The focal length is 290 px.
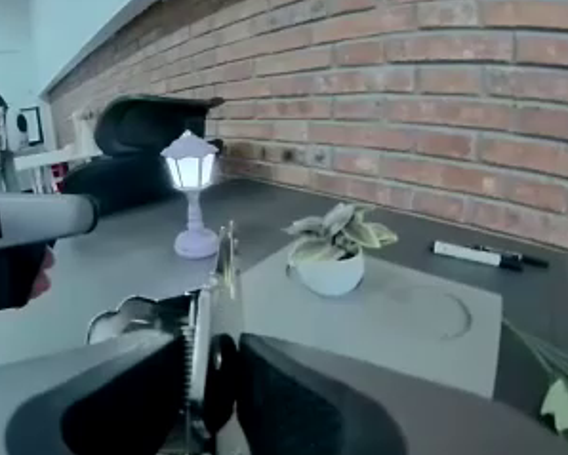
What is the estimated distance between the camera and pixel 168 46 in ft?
2.933

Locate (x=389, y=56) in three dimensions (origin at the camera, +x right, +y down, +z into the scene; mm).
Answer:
(220, -323, 508)

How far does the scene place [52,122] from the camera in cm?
270.5

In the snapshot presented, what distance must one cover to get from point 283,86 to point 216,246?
0.462m

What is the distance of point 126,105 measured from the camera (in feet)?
1.549

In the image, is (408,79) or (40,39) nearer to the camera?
(408,79)

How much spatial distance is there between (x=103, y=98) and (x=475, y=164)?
1846mm

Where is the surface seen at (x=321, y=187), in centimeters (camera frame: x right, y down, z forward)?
(9.2, -9.6, 70.7)

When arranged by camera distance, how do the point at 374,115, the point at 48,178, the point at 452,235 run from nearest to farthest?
the point at 452,235 < the point at 374,115 < the point at 48,178

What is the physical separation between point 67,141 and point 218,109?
2.589 m

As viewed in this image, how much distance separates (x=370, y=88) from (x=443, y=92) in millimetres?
142

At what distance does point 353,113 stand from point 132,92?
113.2 cm

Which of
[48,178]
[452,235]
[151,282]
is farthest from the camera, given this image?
[48,178]

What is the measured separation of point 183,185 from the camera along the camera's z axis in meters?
0.387

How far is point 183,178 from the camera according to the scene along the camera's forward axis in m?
0.380

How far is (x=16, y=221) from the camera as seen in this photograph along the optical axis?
0.108m

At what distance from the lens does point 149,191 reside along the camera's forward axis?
64.3 centimetres

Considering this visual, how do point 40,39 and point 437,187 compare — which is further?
point 40,39

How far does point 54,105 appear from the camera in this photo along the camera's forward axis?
244.8 centimetres

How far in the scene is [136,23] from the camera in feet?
3.213

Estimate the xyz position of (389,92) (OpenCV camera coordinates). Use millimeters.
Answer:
(218, -258, 536)

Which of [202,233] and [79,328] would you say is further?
[202,233]

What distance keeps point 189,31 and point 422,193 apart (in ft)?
2.827
